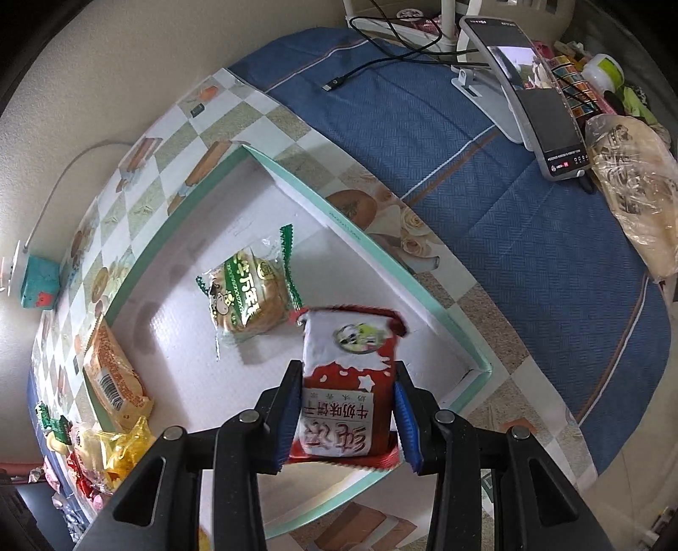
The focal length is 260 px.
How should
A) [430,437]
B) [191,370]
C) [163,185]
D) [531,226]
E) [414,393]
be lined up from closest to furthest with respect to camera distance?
1. [430,437]
2. [414,393]
3. [531,226]
4. [191,370]
5. [163,185]

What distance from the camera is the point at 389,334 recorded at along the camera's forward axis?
0.335 feet

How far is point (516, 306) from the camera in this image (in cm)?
14.3

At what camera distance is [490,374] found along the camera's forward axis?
0.11 metres

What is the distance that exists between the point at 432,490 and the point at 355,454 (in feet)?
0.29

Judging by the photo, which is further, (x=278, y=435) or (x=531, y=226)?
(x=531, y=226)

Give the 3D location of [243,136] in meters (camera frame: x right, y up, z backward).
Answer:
(-0.098, 0.159, -0.207)

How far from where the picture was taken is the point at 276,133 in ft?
0.66

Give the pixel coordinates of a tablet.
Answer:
(530, 81)

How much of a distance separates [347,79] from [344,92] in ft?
0.09

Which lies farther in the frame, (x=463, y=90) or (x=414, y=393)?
(x=463, y=90)

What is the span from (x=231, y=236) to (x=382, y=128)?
5.98 inches

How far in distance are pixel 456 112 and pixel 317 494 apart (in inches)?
12.89

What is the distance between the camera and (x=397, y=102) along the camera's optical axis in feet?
0.62

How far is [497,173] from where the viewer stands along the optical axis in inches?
6.32

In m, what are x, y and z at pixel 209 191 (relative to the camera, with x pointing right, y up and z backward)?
(-0.108, 0.087, -0.178)

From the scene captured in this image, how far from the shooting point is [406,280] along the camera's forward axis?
0.13 m

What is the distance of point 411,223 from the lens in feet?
0.54
